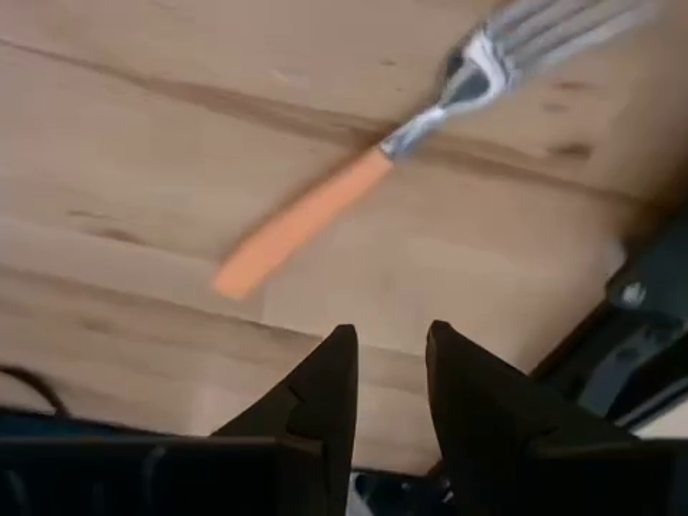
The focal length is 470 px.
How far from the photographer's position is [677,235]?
0.167 m

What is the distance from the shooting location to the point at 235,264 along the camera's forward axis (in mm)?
230

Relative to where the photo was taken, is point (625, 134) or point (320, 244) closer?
point (625, 134)

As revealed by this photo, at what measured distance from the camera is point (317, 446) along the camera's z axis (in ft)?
0.180

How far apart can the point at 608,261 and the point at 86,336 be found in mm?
317

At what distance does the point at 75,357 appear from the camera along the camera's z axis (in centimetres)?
34.1

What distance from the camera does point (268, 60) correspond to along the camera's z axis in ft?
0.522

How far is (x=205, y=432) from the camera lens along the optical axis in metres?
0.412

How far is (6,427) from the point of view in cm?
40.2

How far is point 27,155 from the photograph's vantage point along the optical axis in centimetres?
20.5

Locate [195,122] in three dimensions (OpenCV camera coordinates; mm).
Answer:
(-58, -53, 181)

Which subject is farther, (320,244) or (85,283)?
(85,283)

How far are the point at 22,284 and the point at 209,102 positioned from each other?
19.3 centimetres

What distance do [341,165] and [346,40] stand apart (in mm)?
49

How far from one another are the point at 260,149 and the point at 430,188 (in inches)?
2.78

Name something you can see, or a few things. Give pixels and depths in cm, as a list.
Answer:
- orange-handled fork (371,171): 18.0 cm

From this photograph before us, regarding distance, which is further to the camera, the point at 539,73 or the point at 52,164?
the point at 52,164

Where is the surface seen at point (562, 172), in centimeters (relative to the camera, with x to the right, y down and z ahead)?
(8.4, -3.3, 17.5)
